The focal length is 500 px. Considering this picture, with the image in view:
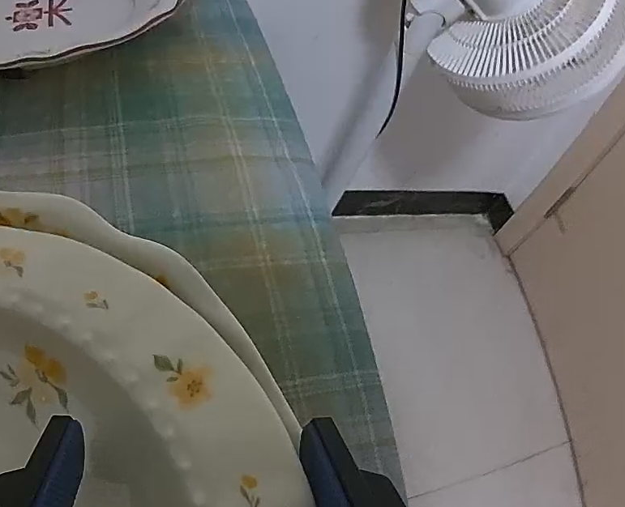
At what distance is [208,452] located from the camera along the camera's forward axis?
9.9 centimetres

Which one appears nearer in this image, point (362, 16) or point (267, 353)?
point (267, 353)

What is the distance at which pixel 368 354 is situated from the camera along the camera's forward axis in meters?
0.185

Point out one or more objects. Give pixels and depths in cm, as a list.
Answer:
- white fan (509, 6): 46.5 cm

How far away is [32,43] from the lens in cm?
22.3

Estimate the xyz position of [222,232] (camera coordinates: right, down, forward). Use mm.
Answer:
(-35, -9, 194)

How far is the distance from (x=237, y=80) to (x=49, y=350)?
0.180 meters

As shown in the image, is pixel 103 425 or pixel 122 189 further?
pixel 122 189

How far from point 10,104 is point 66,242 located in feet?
0.426

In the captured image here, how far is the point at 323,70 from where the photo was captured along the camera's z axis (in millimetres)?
760

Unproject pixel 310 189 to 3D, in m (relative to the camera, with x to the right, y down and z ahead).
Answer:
(0.000, -0.028, 0.219)

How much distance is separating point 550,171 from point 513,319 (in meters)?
0.365

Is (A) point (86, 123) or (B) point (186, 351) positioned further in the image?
(A) point (86, 123)

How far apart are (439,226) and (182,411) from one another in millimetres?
1198

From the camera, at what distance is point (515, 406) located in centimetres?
104.7

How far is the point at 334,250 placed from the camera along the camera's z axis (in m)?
0.205

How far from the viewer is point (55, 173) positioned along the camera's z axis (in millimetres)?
188

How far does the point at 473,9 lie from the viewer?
49.2 cm
